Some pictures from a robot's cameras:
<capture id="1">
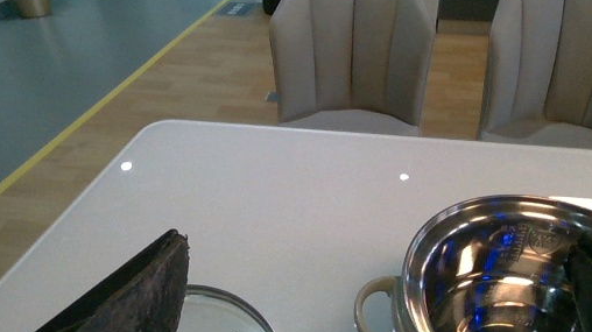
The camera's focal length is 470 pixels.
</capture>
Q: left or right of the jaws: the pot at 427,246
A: right
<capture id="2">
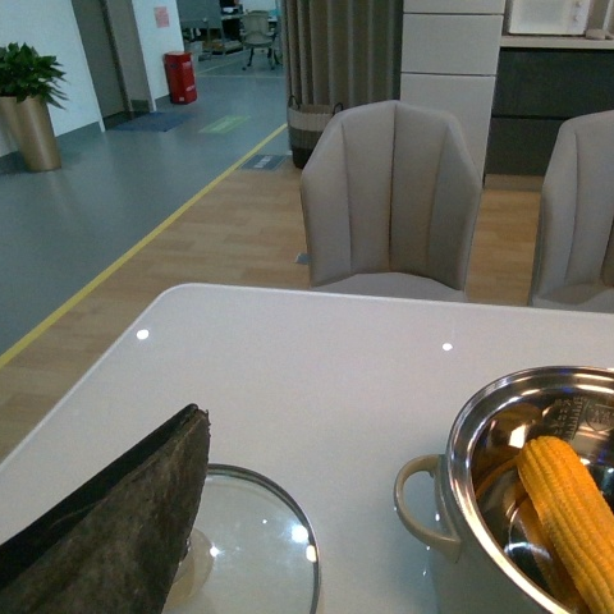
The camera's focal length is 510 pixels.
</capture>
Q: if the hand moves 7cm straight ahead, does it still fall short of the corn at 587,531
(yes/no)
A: yes
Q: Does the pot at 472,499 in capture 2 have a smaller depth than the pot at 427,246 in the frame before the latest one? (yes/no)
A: yes
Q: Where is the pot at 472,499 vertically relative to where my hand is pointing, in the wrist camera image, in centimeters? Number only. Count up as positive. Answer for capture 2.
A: -19.8
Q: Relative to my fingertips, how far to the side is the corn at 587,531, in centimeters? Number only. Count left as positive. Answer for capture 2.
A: -14.5
